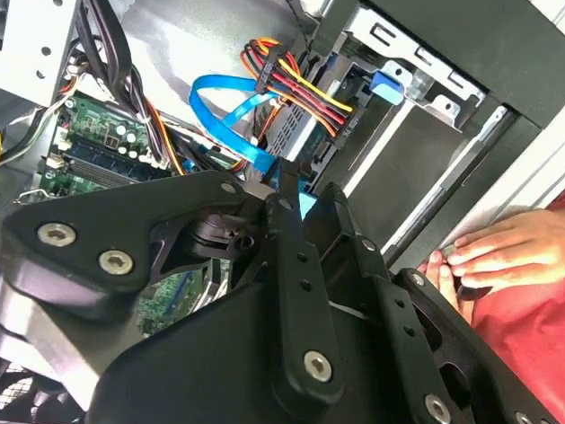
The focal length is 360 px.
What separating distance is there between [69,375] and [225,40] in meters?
0.292

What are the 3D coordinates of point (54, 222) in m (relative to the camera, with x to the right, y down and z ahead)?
(-0.044, 0.002, 0.068)

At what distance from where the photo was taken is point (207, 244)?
0.346 feet

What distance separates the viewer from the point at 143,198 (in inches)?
3.41

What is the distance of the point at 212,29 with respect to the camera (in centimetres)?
29.2

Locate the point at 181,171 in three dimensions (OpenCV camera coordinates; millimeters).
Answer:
(-81, -33, 288)

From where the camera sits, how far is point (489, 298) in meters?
0.672

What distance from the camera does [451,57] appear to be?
16.0 cm

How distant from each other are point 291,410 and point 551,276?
1.509 ft

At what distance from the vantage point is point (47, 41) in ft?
0.466

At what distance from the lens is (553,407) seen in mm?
552

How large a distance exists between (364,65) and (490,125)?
75 mm

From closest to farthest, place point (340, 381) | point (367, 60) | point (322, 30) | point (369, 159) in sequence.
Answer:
point (340, 381)
point (322, 30)
point (367, 60)
point (369, 159)

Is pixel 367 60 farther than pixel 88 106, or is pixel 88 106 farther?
pixel 88 106

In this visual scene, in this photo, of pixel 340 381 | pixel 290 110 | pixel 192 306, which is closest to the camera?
pixel 340 381

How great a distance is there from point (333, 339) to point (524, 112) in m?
0.174

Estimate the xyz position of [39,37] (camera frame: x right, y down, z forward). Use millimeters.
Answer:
(-98, -70, 141)

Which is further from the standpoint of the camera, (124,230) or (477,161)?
(477,161)

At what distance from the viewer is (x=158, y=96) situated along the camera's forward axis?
314 millimetres

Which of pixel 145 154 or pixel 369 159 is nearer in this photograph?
pixel 369 159

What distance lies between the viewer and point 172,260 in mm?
98

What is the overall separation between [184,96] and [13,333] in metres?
0.279

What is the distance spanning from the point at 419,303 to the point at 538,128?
0.456ft
